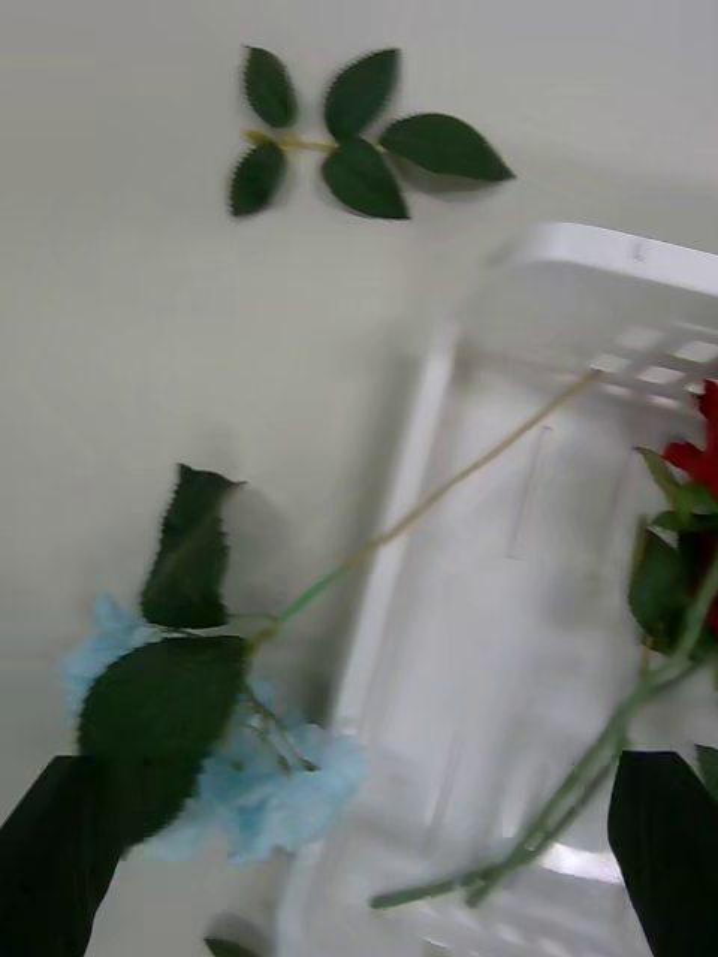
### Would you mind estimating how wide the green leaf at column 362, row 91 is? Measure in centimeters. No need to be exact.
3 centimeters

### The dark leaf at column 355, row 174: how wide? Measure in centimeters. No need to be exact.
3 centimeters

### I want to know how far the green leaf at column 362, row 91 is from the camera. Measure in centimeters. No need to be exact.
33 centimeters

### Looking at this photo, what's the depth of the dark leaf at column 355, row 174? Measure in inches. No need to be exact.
13 inches

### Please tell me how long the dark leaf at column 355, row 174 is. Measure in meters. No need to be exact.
0.05 meters

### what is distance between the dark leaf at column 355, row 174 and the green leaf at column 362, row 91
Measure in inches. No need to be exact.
2 inches

